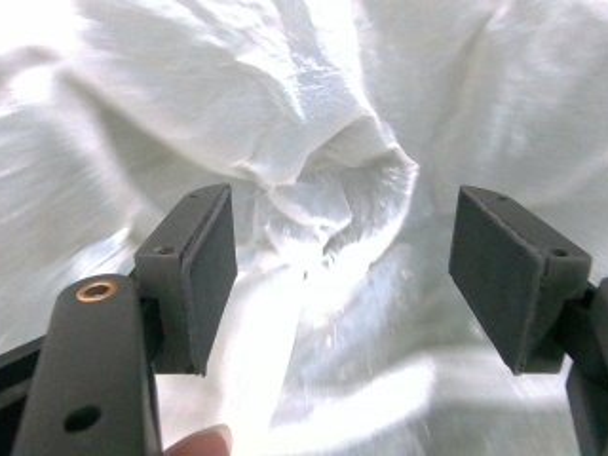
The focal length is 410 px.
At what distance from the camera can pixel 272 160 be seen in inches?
10.43

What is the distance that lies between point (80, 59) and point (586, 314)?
0.964 ft

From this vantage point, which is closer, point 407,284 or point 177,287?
point 177,287

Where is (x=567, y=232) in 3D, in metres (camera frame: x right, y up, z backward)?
(0.183, -0.003, -0.278)

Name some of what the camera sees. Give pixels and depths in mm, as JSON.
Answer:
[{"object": "crumpled white-looking liner", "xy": [337, 179], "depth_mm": 269}]

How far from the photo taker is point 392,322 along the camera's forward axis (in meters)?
0.262

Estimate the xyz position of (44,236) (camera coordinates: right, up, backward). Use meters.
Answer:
(-0.154, -0.005, -0.251)

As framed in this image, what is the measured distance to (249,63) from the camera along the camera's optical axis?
0.265 meters

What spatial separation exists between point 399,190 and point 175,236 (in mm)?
209

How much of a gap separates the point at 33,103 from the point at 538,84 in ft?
1.102

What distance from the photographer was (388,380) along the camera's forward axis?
0.260m

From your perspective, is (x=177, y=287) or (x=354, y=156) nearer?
(x=177, y=287)

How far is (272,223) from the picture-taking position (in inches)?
10.33

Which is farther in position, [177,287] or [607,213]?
[607,213]

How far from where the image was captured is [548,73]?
0.286m

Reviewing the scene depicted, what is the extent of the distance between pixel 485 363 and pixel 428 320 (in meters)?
0.047

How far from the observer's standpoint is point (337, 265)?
10.34 inches

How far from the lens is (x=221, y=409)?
244 mm
